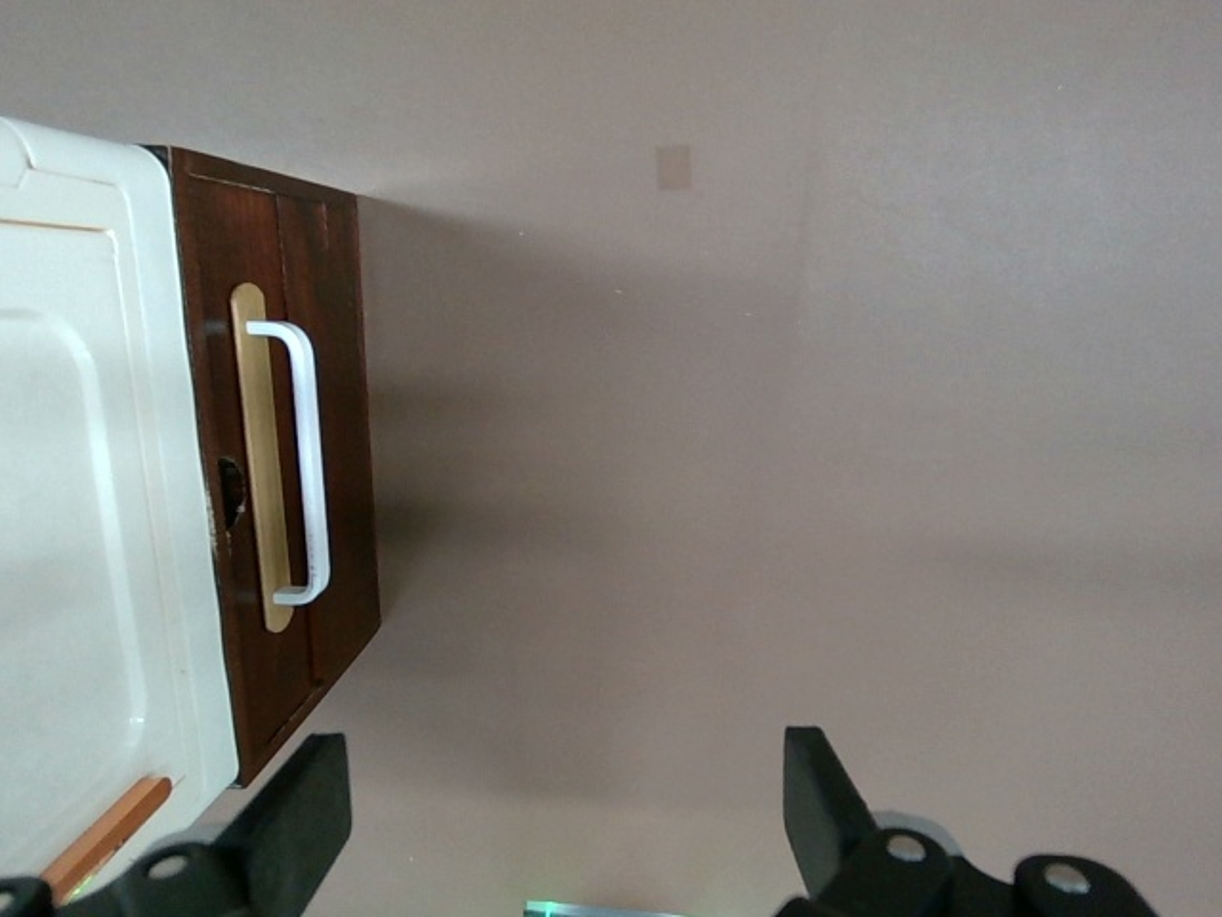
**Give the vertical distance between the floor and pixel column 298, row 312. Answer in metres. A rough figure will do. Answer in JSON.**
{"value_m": 0.09}

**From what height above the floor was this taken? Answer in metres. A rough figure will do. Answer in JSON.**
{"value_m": 0.55}

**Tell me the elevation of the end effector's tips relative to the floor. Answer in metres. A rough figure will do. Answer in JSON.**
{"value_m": 0.41}

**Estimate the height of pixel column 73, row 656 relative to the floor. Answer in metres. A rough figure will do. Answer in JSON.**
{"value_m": 0.30}

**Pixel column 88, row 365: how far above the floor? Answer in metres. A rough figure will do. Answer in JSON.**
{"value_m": 0.26}

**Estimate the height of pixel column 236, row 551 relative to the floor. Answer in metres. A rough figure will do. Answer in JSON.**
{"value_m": 0.18}

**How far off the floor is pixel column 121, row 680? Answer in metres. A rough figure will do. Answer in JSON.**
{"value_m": 0.27}

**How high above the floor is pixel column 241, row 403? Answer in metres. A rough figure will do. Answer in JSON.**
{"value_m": 0.17}

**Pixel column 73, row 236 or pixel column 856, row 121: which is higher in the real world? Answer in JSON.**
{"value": "pixel column 73, row 236"}

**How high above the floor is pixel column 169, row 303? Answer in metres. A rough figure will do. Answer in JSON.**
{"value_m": 0.21}

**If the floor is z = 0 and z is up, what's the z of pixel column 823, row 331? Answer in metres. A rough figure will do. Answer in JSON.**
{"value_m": 0.00}

